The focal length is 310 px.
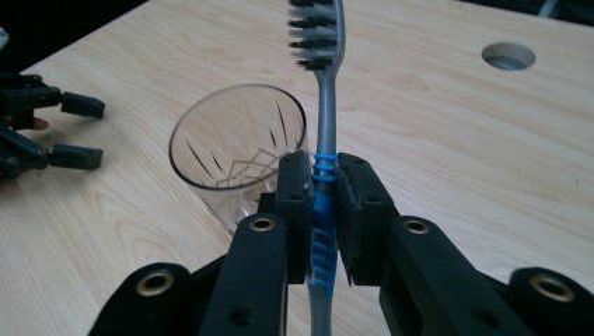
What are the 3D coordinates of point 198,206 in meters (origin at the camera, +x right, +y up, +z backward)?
(-0.085, -0.033, -0.263)

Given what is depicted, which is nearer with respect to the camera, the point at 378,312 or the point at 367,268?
the point at 367,268

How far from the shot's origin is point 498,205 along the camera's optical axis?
0.22 m

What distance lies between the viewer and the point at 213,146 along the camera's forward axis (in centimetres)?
20.8

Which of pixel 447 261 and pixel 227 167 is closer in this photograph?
pixel 447 261

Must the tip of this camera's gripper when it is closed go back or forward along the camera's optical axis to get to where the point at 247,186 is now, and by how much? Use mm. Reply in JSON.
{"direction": "forward", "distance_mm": 31}

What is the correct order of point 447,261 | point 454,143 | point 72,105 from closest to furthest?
point 447,261, point 454,143, point 72,105

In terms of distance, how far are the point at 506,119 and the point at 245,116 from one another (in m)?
0.23

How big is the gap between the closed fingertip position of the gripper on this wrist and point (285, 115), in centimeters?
9.2

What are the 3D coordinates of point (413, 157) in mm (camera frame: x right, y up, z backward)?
(100, 9, -260)

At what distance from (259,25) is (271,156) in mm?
267

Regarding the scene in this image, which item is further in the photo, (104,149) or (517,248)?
(104,149)

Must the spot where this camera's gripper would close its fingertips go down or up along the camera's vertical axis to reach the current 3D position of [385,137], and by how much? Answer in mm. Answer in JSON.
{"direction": "up", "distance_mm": 34}

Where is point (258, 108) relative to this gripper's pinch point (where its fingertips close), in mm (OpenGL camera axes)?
(-34, 46, -88)

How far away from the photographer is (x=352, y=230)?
8.2 centimetres

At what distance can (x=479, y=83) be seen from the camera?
0.30 metres

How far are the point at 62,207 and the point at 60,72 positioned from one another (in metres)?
0.26

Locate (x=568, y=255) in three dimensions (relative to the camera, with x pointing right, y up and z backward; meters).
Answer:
(0.177, -0.057, -0.197)

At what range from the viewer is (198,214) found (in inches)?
10.13

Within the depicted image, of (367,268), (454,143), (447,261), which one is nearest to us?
(447,261)

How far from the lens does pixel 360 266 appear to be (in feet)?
0.27

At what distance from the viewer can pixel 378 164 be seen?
261mm

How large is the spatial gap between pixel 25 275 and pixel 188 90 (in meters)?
0.23

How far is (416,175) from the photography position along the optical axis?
0.25 m

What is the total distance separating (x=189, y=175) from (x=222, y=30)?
1.089 ft

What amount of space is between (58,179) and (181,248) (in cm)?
17.2

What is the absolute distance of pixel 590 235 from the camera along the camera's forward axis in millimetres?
202
